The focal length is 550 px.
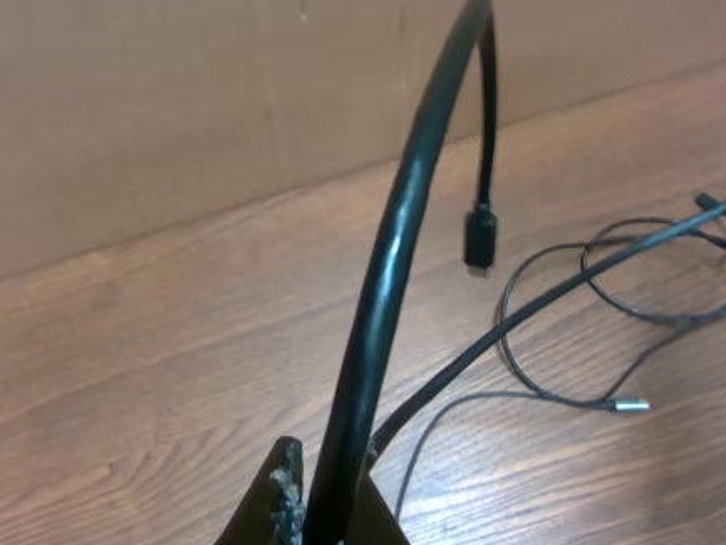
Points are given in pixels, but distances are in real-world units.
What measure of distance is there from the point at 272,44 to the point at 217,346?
30.2cm

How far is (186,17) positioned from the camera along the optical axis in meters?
0.447

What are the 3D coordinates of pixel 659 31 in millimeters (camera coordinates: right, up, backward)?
(352, 288, -672)

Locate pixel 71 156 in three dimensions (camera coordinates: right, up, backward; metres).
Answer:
(-0.287, 0.114, -0.514)

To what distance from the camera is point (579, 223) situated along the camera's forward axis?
24.86 inches

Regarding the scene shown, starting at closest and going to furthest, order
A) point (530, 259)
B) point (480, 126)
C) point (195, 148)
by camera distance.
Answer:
point (195, 148), point (530, 259), point (480, 126)

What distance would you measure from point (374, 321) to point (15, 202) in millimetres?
581

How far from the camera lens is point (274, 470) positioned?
0.254 ft

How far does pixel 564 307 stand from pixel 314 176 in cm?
31.9

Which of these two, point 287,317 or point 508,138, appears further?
point 508,138

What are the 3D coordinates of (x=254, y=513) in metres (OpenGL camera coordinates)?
(-0.013, -0.030, -0.066)

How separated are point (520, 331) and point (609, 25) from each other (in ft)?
1.202

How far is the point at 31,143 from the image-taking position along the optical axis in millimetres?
487

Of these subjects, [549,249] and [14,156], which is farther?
[549,249]

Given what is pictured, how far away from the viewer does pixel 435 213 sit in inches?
25.28

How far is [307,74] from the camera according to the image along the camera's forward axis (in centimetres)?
53.9

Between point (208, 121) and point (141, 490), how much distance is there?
14.24 inches

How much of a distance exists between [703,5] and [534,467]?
57.0 centimetres

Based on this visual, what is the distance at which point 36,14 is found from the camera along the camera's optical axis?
401 mm

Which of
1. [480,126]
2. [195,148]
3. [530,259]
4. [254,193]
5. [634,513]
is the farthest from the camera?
[480,126]

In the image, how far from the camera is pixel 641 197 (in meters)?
0.649

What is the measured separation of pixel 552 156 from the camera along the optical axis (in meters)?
0.683

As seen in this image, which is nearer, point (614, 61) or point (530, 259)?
point (530, 259)
